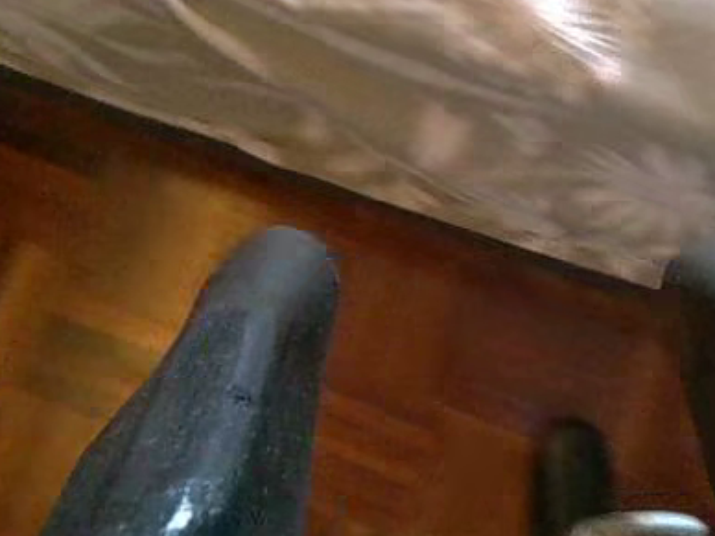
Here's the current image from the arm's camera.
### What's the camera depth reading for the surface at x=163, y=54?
about 41.3 centimeters

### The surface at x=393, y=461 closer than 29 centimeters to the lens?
no

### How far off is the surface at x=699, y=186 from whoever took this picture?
about 34.3 centimeters

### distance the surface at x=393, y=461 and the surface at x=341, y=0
about 48.2 centimeters

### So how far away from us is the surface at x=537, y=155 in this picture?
about 37.4 centimeters

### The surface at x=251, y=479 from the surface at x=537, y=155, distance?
about 33.4 centimeters

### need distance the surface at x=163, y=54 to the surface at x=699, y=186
about 28.9 centimeters

